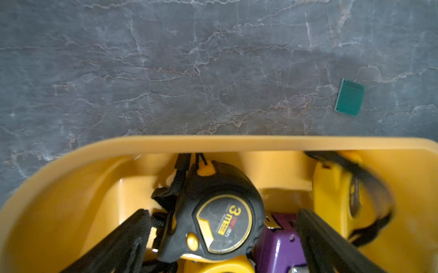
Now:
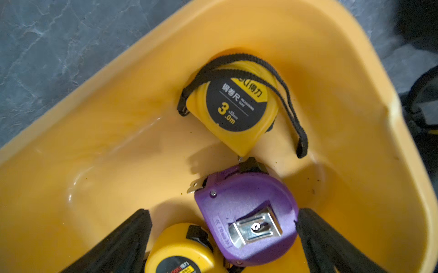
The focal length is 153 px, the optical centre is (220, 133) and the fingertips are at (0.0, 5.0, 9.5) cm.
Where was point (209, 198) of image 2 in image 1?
[287, 240]
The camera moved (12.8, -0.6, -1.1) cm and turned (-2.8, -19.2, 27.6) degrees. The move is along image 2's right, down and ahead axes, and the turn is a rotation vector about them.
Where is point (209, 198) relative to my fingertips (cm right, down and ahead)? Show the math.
Same point in image 1: (287, 240)
Lens distortion: small
With the camera's turn undone = (287, 240) rotated by (2.8, 19.2, -27.6) degrees = (415, 192)
Shift in x = 415 - 209 = 206 px
Pixels from centre = 415 - 220 = 195 px
Depth = (focal length * move right - pixels from centre * move ahead) / shift = (153 * 12.8 - 195 * (-1.1)) / 206 = (1958.4 - (-214.5)) / 206 = 2172.9 / 206 = 10.5 cm
Right of the camera ≈ -0.8 cm
Down from the camera ≈ 4.2 cm
Offset = (right, down, depth) - fingertips = (-0.8, 4.2, 10.5) - (0.0, 5.0, 9.5) = (-0.8, -0.8, 1.0) cm
Would closing now pinch that exact spot? maybe
